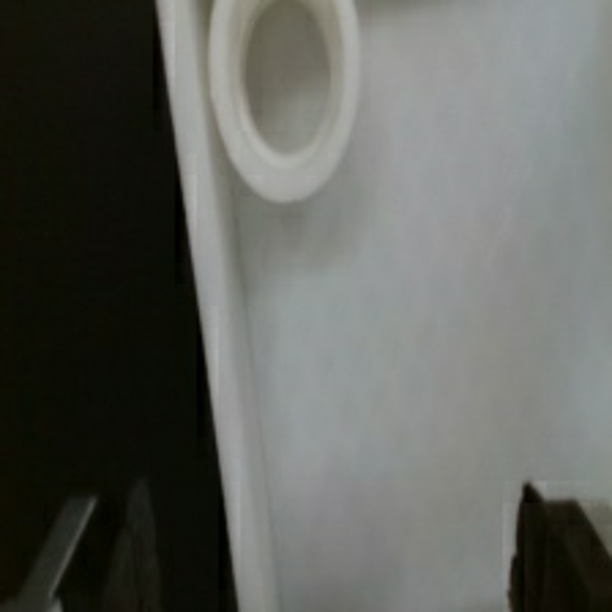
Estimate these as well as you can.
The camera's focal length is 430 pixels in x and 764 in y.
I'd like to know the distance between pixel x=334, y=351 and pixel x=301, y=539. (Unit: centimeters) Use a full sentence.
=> A string stretched from pixel x=334, y=351 to pixel x=301, y=539 would measure 3.7 cm.
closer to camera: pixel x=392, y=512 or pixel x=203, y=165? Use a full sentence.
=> Of pixel x=203, y=165 and pixel x=392, y=512, the one nearer the lens is pixel x=203, y=165.
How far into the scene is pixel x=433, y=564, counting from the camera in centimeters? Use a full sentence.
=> In camera coordinates, pixel x=433, y=564 has a depth of 14.3 cm.
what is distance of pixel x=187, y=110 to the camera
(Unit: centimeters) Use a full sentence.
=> Pixel x=187, y=110 sits 9.7 cm from the camera.
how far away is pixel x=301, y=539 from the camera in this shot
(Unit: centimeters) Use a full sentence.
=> Pixel x=301, y=539 sits 14.0 cm from the camera.
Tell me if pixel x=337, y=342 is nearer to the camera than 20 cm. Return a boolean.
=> true
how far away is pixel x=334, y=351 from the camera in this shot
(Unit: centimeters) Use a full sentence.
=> Along the camera's viewing axis, pixel x=334, y=351 is 13.1 cm out.
